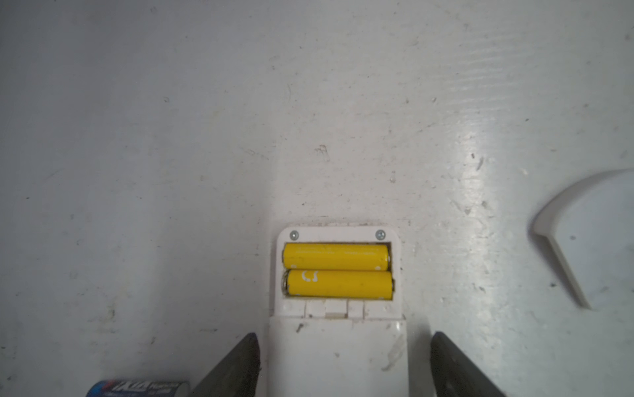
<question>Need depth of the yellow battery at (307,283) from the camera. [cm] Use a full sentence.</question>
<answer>The yellow battery at (307,283) appears at a camera distance of 9.2 cm.</answer>
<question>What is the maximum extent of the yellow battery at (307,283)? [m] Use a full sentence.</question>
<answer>Taking its longest dimension, the yellow battery at (307,283) measures about 0.044 m.</answer>
